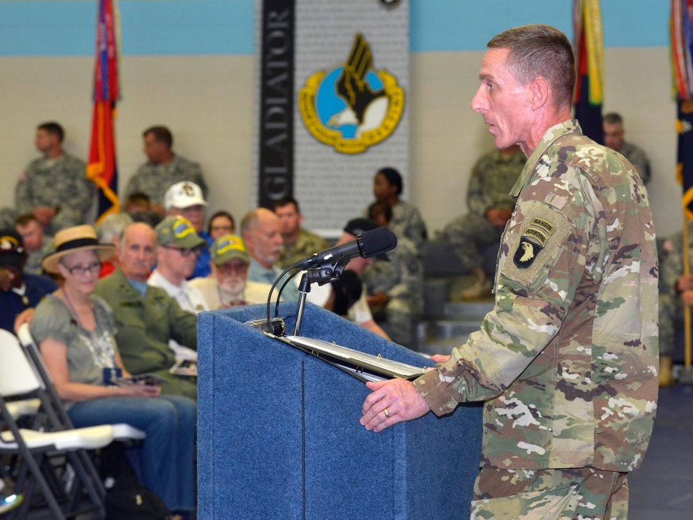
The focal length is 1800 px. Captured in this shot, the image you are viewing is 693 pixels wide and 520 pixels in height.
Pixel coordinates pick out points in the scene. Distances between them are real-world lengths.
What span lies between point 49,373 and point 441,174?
10.7m

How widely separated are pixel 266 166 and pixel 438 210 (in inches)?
68.7

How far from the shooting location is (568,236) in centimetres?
304

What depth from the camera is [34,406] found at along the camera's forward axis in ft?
25.1

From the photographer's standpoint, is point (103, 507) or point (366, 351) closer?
point (366, 351)

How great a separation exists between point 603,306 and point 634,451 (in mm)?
261

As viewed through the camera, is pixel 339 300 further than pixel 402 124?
No

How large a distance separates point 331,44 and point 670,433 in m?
8.07

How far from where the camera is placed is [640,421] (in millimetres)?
3165

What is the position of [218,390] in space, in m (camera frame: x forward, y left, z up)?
(3.27, 0.23, -0.24)

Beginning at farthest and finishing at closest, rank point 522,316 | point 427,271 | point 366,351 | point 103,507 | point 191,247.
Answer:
point 427,271
point 191,247
point 103,507
point 366,351
point 522,316

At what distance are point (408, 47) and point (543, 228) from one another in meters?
14.5

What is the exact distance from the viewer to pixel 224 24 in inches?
717

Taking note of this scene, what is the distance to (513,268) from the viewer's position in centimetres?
307

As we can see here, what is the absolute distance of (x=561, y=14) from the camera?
1708cm

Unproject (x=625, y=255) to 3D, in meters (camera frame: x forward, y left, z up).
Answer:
(3.16, -0.49, 0.01)

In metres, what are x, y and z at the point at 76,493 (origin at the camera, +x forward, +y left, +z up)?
(7.14, 1.07, -0.93)

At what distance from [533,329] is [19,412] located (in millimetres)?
4921

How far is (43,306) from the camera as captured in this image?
24.0ft

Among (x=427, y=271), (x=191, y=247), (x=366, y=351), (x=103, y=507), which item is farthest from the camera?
(x=427, y=271)

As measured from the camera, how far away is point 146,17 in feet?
60.4

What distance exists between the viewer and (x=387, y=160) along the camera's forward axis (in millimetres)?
17399

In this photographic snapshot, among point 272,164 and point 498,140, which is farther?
point 272,164
